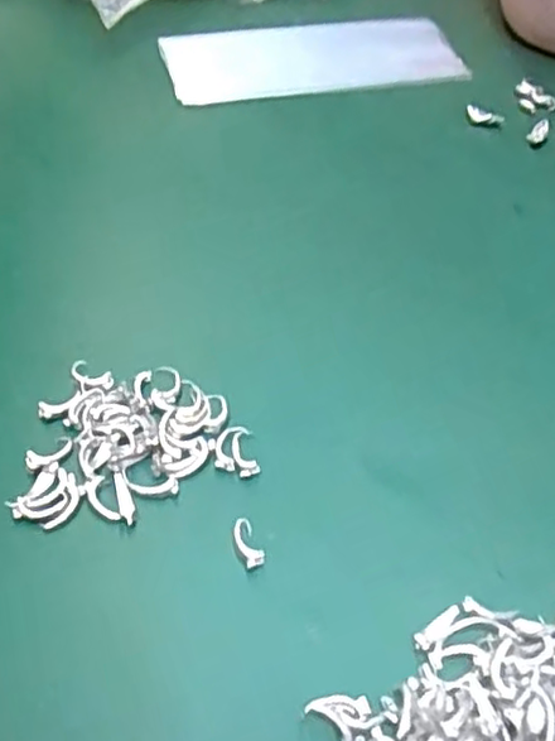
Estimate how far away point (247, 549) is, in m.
0.30
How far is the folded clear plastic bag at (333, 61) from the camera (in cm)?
55.1
